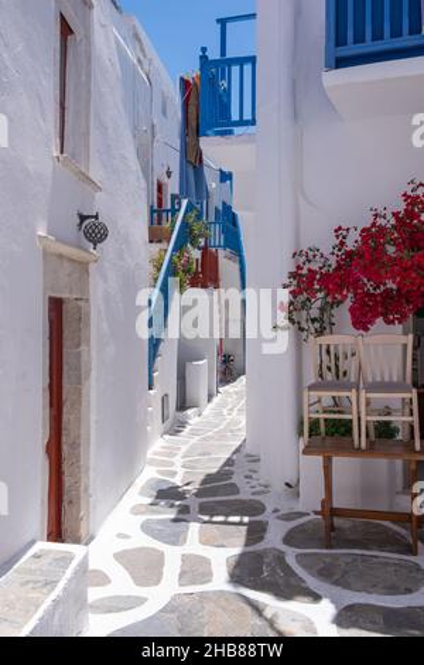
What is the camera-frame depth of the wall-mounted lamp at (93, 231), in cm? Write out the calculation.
Edge pixels: (78, 211), (101, 244)
Real size parallel to the image plane ≈ 36.0 cm
Size in the image = sqrt((101 - 78)^2 + (244 - 211)^2) = 40 px
Focal length ≈ 570 px
Distance = focal length * real size / size in the image = 570 * 36.0 / 40 = 513.0 cm
